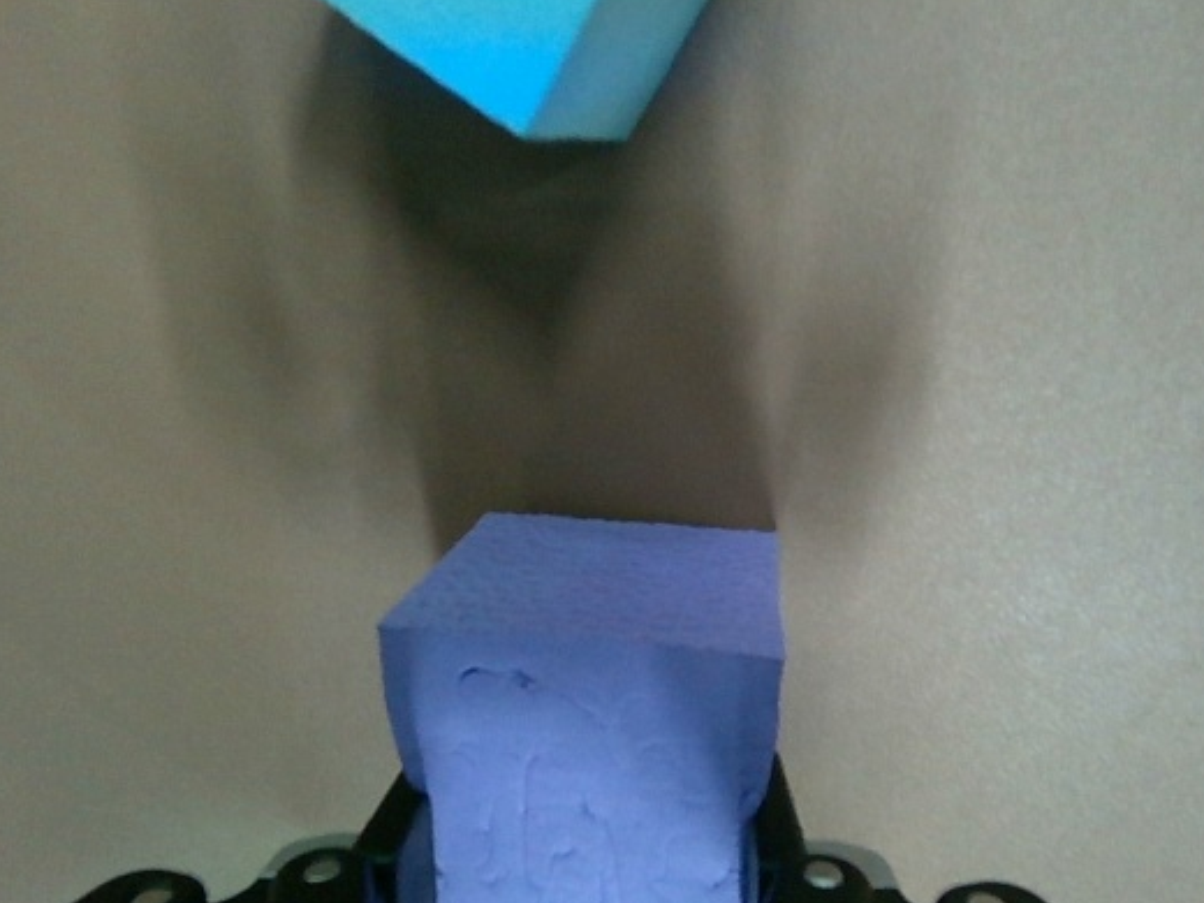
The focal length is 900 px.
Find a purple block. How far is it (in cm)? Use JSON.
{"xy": [582, 670], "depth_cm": 12.5}
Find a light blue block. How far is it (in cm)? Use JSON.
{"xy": [549, 21], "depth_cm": 9.8}
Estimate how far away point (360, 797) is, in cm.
22.4
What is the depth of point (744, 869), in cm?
13.2
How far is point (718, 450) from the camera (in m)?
0.174
